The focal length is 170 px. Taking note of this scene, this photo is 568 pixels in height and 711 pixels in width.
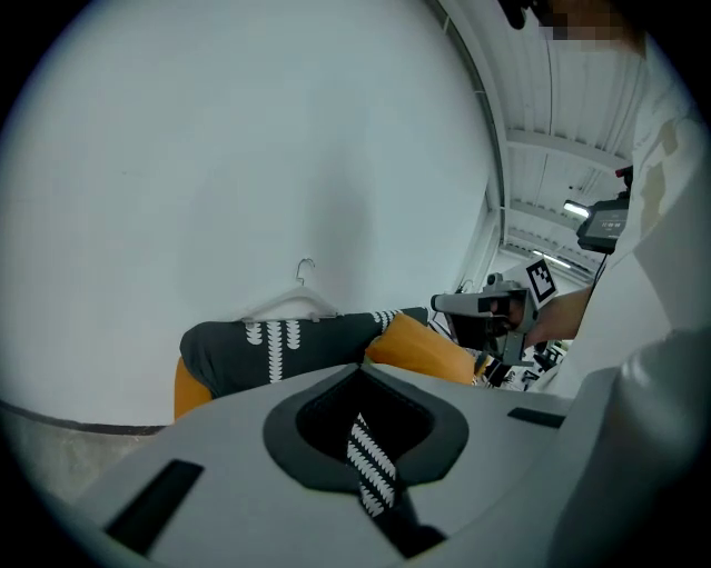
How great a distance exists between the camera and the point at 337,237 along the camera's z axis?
0.573m

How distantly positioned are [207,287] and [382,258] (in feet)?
2.165

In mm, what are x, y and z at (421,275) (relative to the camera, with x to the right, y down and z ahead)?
(428, -58, 1055)

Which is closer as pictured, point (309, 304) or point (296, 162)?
point (296, 162)

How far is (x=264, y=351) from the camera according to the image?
459 mm

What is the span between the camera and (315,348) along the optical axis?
0.588 meters

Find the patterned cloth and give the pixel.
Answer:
(368, 468)

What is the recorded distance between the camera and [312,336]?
0.579 meters

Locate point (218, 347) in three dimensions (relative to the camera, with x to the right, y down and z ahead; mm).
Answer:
(-375, 175, 370)

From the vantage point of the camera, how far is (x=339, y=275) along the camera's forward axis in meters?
0.639

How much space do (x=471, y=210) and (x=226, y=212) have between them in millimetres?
1697

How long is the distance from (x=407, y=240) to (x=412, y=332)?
1.508ft

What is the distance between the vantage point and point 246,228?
381 mm

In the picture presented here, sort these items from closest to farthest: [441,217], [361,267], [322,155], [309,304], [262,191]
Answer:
[262,191]
[322,155]
[309,304]
[361,267]
[441,217]

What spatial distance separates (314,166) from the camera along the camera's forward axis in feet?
1.401

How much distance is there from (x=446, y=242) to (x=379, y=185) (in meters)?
0.800

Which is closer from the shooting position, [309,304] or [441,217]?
[309,304]

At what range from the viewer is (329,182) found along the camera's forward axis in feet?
1.566
